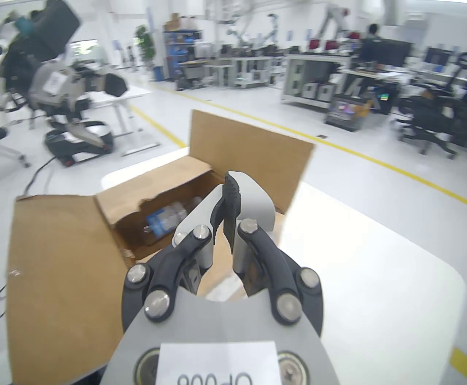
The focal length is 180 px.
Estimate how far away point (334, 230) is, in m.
0.453
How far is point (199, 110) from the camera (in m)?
0.410
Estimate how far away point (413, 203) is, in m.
1.342
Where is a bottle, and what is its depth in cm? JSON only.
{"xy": [163, 215], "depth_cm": 44.0}
